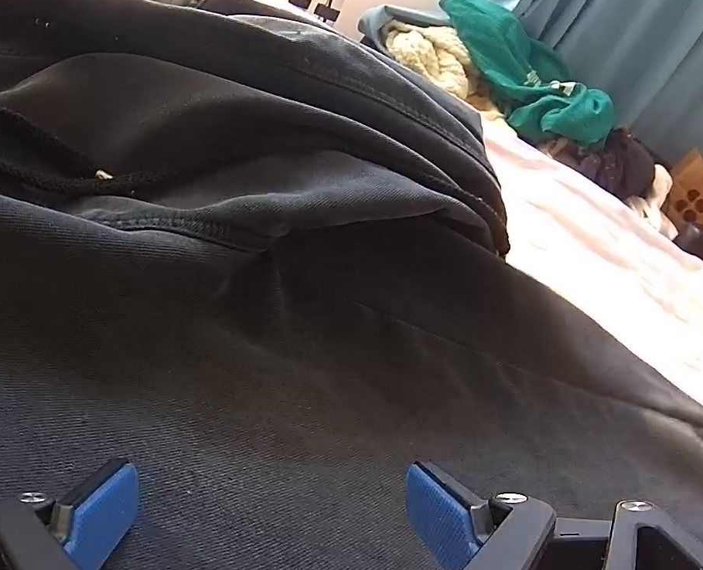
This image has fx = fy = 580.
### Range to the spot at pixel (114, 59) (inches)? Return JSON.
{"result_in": 11.5}

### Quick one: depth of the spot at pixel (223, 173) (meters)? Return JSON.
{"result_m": 0.289}

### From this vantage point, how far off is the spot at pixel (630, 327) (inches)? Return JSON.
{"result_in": 22.2}

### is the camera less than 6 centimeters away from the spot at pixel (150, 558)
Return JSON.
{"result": false}

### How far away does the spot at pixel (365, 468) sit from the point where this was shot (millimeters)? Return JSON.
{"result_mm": 228}

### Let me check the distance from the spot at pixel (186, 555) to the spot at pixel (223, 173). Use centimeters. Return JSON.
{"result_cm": 19.4}

